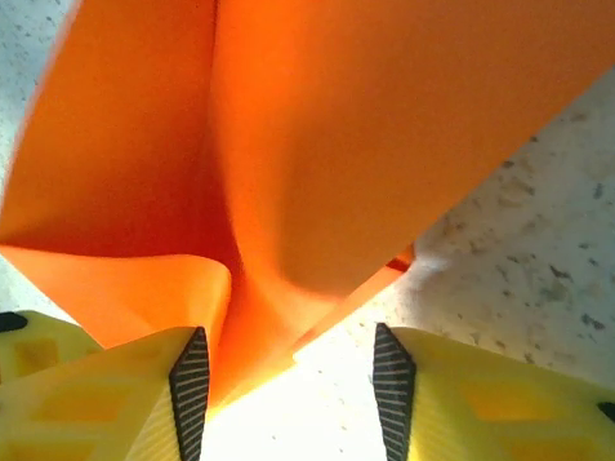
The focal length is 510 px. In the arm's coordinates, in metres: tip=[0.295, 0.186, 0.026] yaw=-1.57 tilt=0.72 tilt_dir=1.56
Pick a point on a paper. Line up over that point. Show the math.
Paper: at (315, 38)
Spot straight below the gripper: (333, 313)
Offset right in the picture ~ -0.007 m
Offset up in the picture ~ 0.054 m
Picture right, in the arm's axes = (cos(yaw), sin(yaw)) = (cos(-1.57), sin(-1.57)) = (0.001, -1.000)
Picture up, in the arm's axes = (-sin(yaw), cos(yaw)) = (1.000, 0.001)
Move = offset right * picture right + offset up * picture up = -0.007 * (0.001, -1.000) + 0.054 * (1.000, 0.001) = (0.054, 0.007) m
New position = tip + move = (0.295, 0.186) + (0.054, 0.007) = (0.349, 0.193) m
Distance to move = sqrt(0.054**2 + 0.007**2) = 0.054 m
Lined up before the move (within 0.02 m)? 0.054 >= 0.02, so no
